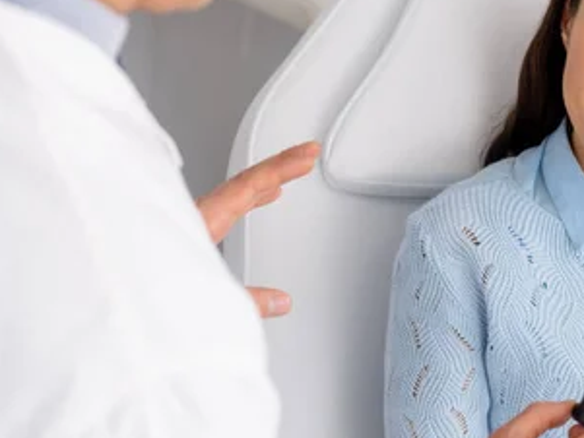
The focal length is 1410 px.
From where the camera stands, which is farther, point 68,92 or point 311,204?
point 311,204

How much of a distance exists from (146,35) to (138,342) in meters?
1.75

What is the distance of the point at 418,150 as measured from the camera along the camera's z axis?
1398mm

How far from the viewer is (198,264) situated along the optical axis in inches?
27.5

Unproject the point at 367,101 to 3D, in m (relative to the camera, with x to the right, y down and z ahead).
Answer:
(0.07, -0.12, 1.38)

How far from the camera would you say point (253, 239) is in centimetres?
135

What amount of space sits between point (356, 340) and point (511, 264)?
0.18 meters

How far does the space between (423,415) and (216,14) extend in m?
1.15

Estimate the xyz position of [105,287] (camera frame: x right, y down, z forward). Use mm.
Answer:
(-83, 31, 644)

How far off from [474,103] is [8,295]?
0.86m

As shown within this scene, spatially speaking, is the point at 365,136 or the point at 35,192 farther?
the point at 365,136

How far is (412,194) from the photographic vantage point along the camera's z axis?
1407 millimetres

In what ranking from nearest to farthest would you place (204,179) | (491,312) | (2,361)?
(2,361), (491,312), (204,179)

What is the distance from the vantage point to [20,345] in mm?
634

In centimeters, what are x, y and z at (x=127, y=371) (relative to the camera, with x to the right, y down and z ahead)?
(-7, 7, 64)

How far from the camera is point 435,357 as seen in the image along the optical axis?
48.5 inches

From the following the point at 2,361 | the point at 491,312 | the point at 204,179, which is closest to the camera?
the point at 2,361

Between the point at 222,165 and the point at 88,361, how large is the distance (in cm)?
177

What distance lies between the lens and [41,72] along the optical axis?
657 mm

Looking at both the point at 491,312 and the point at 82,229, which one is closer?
the point at 82,229

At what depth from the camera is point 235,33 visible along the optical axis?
2235 mm

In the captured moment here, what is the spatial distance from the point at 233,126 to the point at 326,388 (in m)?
1.05

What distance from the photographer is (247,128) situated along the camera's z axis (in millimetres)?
1363
